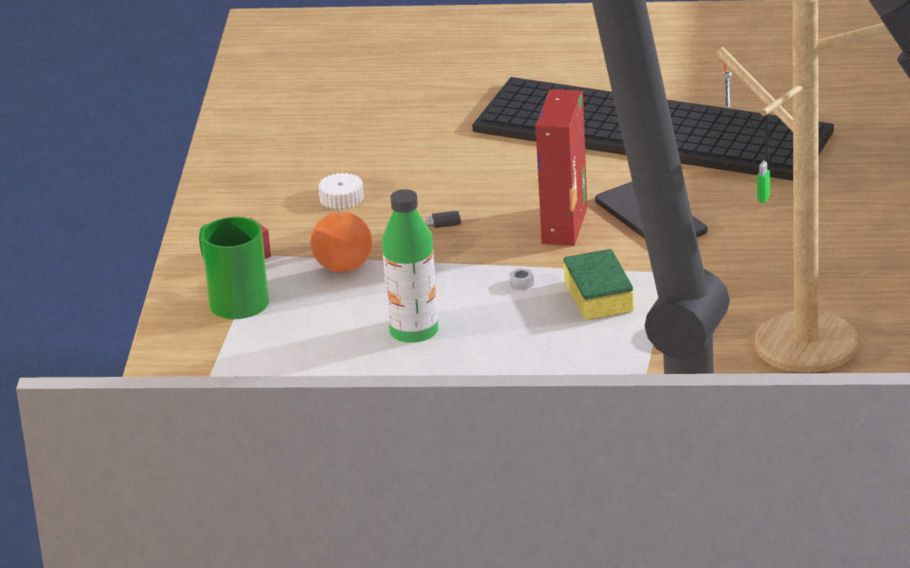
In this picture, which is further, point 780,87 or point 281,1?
point 281,1

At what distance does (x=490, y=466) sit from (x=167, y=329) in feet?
2.222

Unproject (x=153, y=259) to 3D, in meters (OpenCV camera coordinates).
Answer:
(-0.488, -0.040, 5.409)

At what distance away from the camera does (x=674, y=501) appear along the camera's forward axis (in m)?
3.313

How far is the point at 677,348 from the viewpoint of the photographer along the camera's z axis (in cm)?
353.6

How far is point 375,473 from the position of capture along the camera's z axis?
130.83 inches

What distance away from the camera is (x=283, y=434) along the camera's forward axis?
3306 mm

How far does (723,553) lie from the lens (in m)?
3.342

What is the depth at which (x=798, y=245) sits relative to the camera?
3.671 meters

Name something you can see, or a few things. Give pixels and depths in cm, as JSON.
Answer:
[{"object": "sponge", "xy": [598, 284], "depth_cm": 382.6}, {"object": "gear", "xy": [340, 191], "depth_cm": 406.8}]

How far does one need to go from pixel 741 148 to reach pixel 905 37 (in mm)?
852

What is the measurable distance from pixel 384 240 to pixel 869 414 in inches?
28.68

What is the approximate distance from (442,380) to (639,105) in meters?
0.371

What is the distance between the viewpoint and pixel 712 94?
4.261m

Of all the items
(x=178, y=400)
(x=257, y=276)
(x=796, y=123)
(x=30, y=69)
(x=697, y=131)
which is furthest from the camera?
(x=30, y=69)

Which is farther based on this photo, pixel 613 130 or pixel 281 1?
pixel 281 1

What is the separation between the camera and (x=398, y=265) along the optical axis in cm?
375.4

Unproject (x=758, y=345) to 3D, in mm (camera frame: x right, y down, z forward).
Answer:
(339, 69, 3738)
